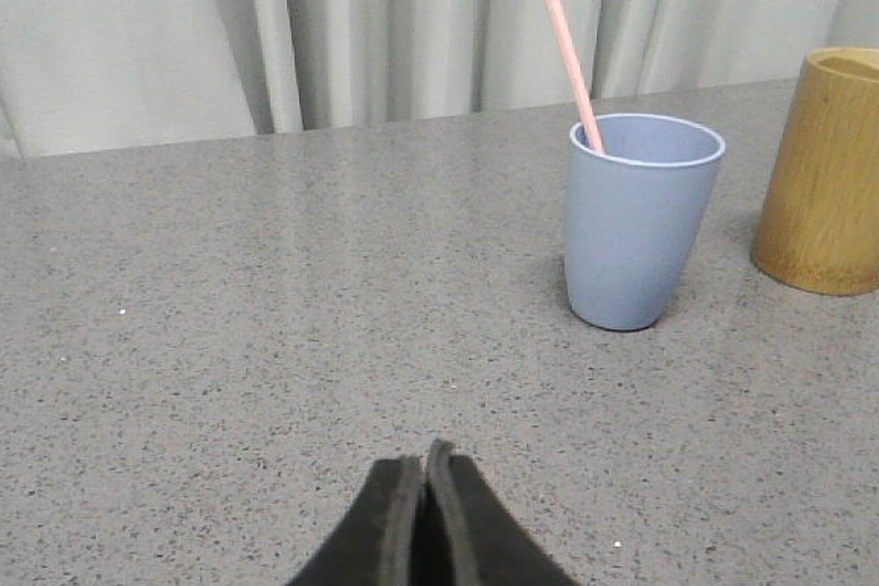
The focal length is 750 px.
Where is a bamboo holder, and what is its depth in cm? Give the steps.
Position in the image: (835, 212)
Edge pixels: (815, 290), (878, 51)
Size in pixels = sqrt((878 - 815)**2 + (290 - 51)**2) = 247 px
Physical size ~ 14.6 cm
Distance from the camera = focal length * physical size / size in pixels = 750 * 14.6 / 247 = 44.3 cm
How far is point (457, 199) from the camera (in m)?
0.582
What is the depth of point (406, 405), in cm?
37.3
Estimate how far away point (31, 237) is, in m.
0.518
